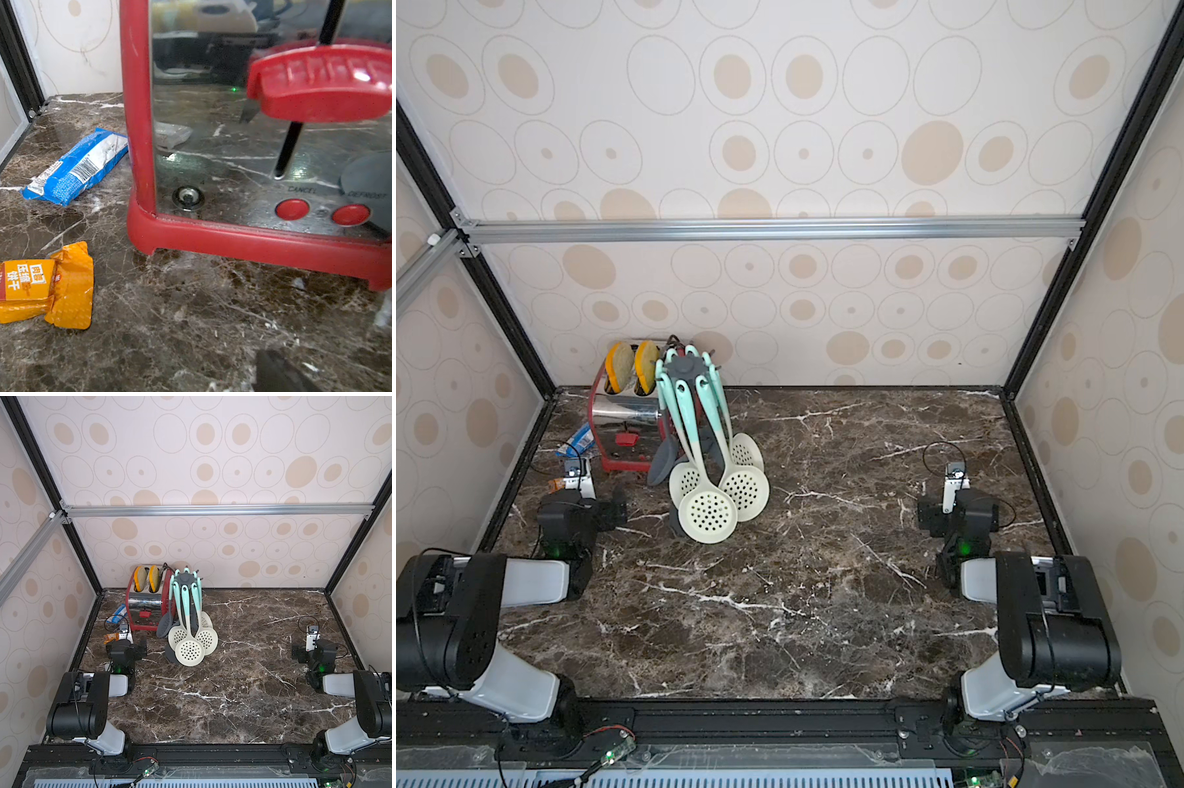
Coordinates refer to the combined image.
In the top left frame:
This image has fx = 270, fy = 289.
- the blue packet at (77, 168) distance from lens: 24.6 centimetres
- the orange packet at (41, 286) z distance from camera: 16.7 centimetres
- the spot at (203, 350) depth estimate: 17.0 centimetres
- depth at the spot at (149, 273): 20.1 centimetres
- the spot at (252, 104) z-depth: 13.0 centimetres
